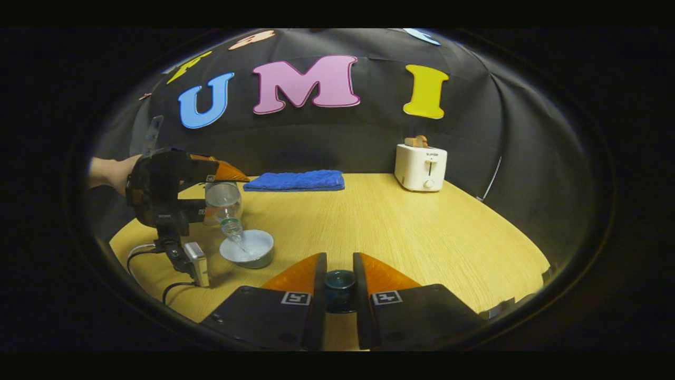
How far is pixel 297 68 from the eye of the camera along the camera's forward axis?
44.4 cm

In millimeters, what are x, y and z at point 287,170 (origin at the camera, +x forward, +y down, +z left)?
(682, -116, 218)

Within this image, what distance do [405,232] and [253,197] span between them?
0.459 m

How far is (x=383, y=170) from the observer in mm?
689

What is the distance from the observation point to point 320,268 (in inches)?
4.41

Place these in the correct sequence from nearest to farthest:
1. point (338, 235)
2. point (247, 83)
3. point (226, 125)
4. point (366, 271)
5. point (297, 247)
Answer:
1. point (366, 271)
2. point (297, 247)
3. point (338, 235)
4. point (247, 83)
5. point (226, 125)

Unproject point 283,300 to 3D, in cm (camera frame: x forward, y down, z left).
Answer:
(6.4, 5.8, 2.6)

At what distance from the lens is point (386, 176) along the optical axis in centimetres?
67.6

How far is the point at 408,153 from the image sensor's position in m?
0.470

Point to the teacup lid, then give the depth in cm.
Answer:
(339, 283), 10.3 cm

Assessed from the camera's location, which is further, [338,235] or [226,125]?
[226,125]

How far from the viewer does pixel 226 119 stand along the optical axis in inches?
20.73

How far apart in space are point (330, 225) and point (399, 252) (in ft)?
0.514

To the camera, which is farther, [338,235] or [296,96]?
[296,96]

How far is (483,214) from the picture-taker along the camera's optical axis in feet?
1.097

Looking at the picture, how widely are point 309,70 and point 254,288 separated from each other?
2.255ft

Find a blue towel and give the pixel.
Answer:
(295, 179)

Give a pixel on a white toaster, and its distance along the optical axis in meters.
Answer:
[422,168], 0.452 meters

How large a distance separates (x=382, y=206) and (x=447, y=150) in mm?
472

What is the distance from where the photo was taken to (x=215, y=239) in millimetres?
277

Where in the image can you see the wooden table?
(401, 232)
